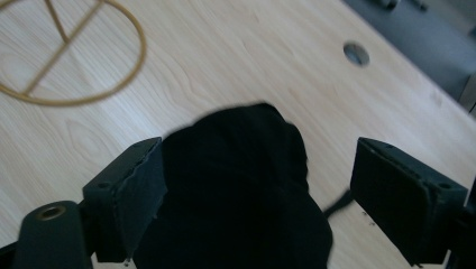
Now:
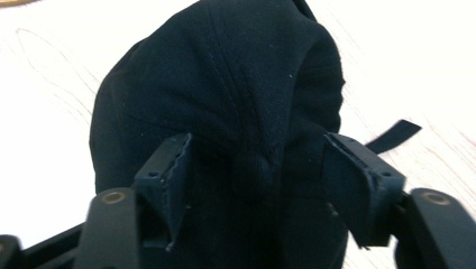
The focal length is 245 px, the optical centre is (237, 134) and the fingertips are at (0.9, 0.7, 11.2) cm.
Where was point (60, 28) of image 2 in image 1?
[102, 121]
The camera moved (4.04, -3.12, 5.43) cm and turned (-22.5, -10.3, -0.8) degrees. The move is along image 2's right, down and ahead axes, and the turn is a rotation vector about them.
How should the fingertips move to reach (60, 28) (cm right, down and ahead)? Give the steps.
Same point in image 1: (102, 121)
Lens distortion: small
Corrected for the turn = (102, 121) rotated by (22.5, 10.3, 0.8) degrees = (146, 21)
Disparity in x = 146 - 60 = 86 px
Pixels from centre = 146 - 237 = -91 px
Depth = (focal length * move right - pixels from centre * move ahead) / disparity = (245 * 4.04 - (-91) * 5.43) / 86 = (989.8 - (-494.13)) / 86 = 1483.93 / 86 = 17.3 cm
Right of the camera: about -12.7 cm
Down from the camera: about -7.5 cm
From the fingertips = (right, down, depth) - fingertips = (-12.7, -7.5, 17.3) - (0.9, 0.7, 11.2) = (-13.6, -8.2, 6.1) cm
Between the fingers? no
